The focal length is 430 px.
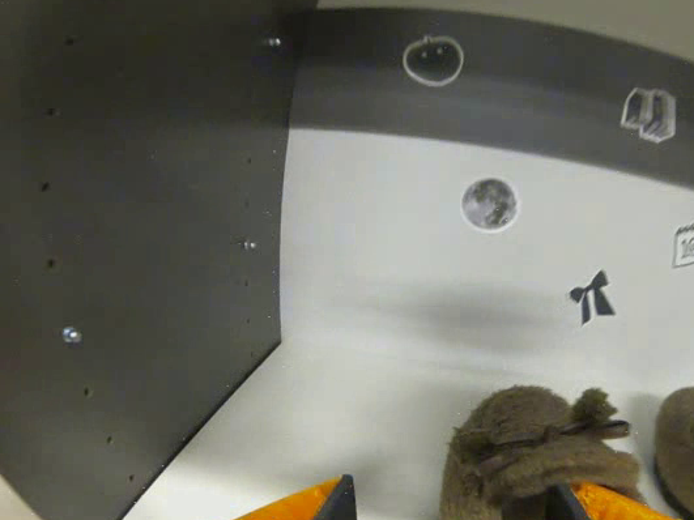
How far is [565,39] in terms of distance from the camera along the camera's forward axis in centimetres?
21.6

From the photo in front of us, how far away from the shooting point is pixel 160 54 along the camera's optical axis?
14.8cm

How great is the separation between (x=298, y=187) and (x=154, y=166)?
0.476 ft

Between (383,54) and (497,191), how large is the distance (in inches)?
5.36

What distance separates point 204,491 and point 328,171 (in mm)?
247

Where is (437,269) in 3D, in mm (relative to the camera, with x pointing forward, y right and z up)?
(300, 66, -8)

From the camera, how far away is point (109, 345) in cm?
16.0

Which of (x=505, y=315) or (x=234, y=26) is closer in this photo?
(x=234, y=26)

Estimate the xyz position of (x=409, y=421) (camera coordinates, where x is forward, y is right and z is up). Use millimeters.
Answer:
(266, 39, -126)

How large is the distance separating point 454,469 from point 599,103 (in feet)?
0.869

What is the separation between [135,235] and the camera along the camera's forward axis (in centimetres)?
17.0

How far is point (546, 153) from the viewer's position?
0.816 ft

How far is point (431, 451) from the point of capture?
0.235 m

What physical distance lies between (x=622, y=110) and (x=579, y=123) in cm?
3.4

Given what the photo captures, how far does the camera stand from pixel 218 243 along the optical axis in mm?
243

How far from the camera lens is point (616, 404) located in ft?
0.888

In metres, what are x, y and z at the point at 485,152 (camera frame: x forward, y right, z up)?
(0.261, 0.089, 0.084)

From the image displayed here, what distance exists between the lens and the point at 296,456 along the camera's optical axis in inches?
8.98

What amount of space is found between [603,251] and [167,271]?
280mm

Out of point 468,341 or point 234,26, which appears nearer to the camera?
point 234,26

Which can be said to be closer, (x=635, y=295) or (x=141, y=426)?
(x=141, y=426)
